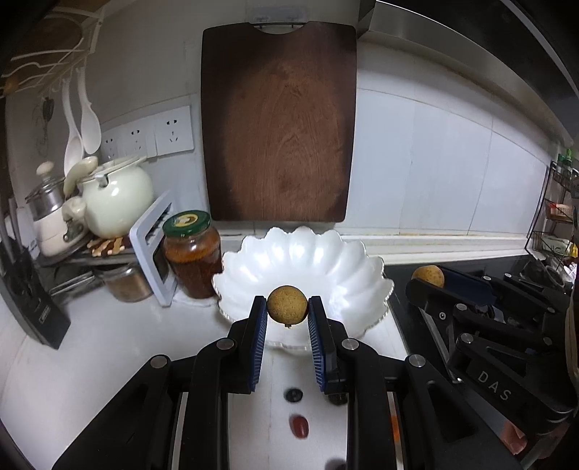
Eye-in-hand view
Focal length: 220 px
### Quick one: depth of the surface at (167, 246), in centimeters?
32.3 cm from the camera.

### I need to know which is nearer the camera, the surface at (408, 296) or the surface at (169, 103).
That's the surface at (408, 296).

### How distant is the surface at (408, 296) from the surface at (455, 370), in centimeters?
It's about 7.9 cm.

